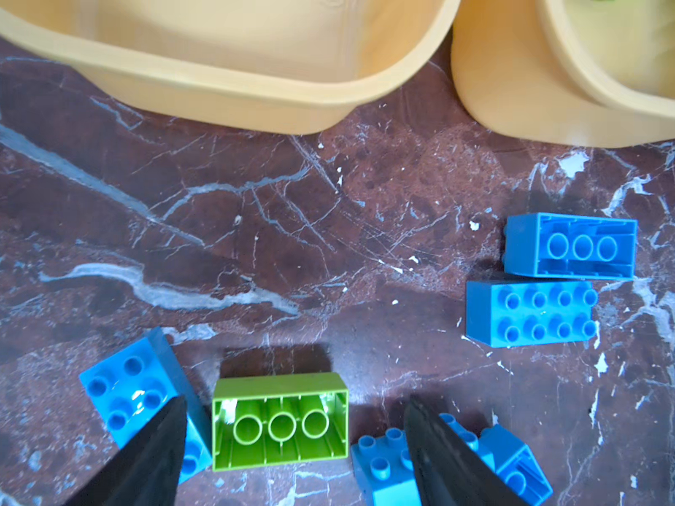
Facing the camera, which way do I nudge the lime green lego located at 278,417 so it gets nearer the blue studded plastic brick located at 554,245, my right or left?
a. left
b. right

a

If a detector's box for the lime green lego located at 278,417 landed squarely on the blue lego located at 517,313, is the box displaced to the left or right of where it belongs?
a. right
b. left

a

